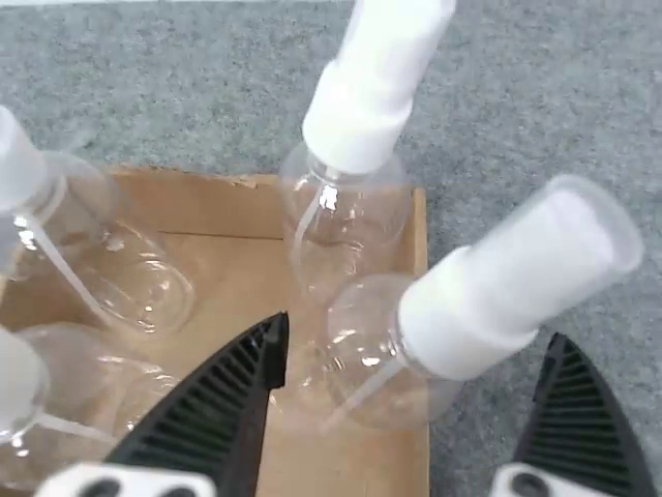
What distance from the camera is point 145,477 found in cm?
7.3

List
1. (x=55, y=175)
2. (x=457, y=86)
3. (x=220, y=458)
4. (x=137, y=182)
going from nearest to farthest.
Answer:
(x=220, y=458), (x=55, y=175), (x=137, y=182), (x=457, y=86)

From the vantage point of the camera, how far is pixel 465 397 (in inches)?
9.35

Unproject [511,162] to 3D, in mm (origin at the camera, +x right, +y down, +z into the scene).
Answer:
(111, -57, 305)

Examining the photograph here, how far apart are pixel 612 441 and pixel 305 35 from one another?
347 millimetres

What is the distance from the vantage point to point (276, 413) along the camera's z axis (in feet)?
0.805

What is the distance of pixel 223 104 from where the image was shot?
1.092 feet

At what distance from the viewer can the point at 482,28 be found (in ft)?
1.177

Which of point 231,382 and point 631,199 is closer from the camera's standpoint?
point 231,382

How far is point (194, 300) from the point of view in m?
0.270

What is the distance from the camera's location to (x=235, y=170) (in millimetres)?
306

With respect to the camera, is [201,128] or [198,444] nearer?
[198,444]

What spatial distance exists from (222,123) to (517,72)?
214 millimetres

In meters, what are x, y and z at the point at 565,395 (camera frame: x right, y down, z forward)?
(0.044, 0.029, 0.092)

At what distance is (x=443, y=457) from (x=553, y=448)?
0.528ft

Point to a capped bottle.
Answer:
(362,357)

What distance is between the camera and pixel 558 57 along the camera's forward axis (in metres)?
0.344

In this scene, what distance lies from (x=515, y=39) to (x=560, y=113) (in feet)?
0.240
